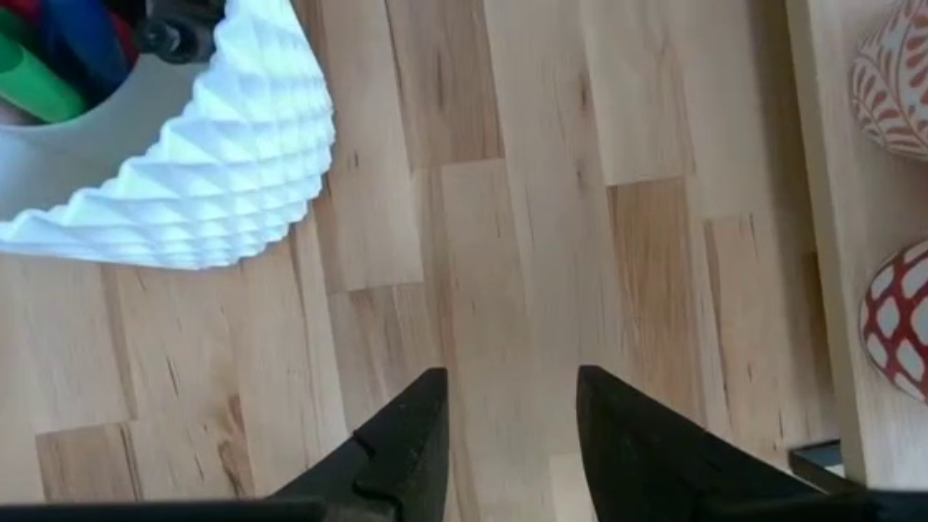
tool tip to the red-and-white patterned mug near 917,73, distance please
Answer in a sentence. The red-and-white patterned mug near 917,73 is located 6.9 inches from the end effector's fingertips.
